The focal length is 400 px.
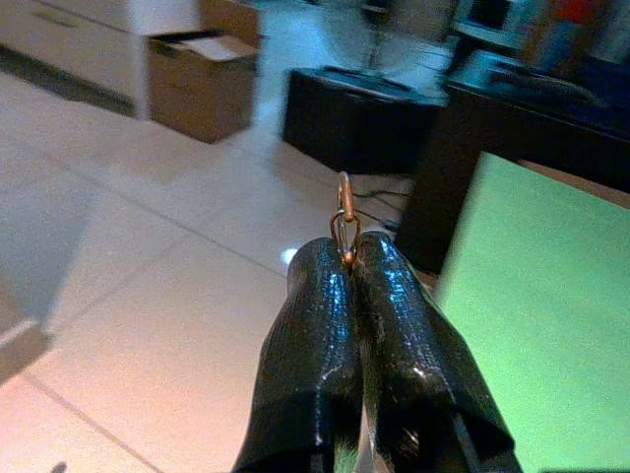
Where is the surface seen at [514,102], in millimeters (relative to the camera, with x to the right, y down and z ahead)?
(419, -269, 847)

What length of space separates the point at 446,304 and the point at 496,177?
0.267m

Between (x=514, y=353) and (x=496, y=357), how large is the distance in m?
0.017

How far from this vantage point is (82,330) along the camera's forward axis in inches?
34.71

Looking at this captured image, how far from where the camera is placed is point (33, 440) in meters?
0.714

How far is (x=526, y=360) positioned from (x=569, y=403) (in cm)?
3.4

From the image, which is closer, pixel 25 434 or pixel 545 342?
pixel 545 342

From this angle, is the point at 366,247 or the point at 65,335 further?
the point at 65,335

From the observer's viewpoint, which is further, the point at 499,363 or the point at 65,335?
the point at 65,335

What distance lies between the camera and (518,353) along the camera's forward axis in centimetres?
28.7

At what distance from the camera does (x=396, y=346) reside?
0.203 ft

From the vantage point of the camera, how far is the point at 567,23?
39.59 inches

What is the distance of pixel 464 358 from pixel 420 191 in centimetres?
100.1

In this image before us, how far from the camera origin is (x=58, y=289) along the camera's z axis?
0.950 meters

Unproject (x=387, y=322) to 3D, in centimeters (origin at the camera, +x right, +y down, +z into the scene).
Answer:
(1.2, 1.5, 6.6)

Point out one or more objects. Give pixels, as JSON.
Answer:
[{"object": "small brass key ring", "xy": [345, 212]}]

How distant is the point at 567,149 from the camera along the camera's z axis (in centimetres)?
84.3

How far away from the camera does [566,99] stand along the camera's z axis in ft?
2.931
